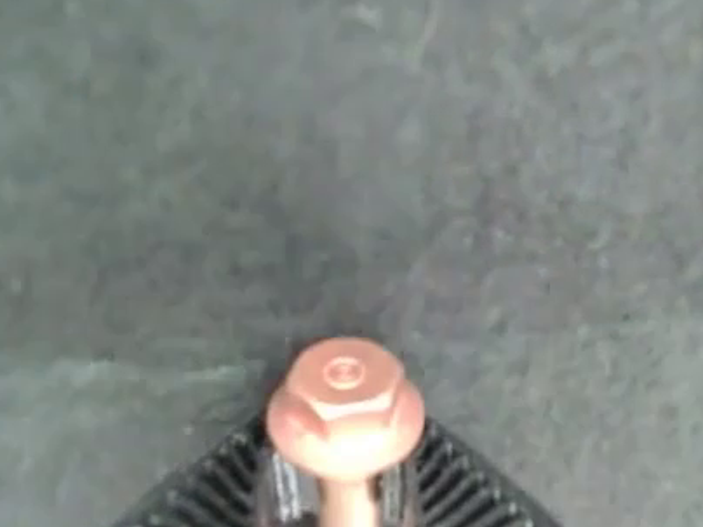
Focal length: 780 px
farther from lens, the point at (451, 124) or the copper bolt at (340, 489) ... The copper bolt at (340, 489)
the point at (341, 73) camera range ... 96 millimetres
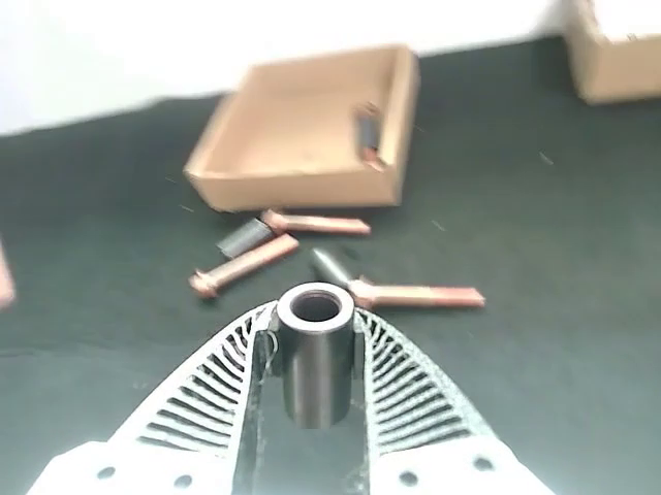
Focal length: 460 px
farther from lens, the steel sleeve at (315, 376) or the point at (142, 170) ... The point at (142, 170)
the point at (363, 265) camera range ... 311 millimetres
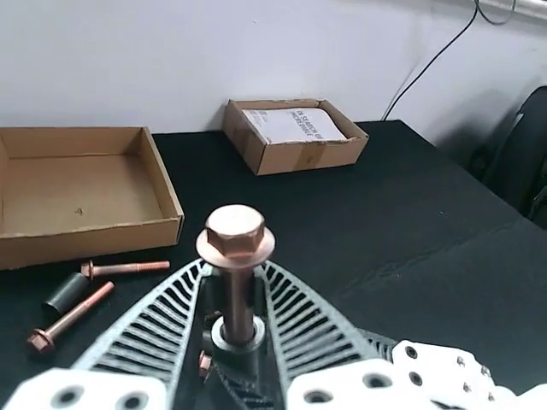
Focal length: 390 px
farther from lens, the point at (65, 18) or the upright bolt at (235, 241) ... The point at (65, 18)
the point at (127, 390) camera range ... 72 millimetres
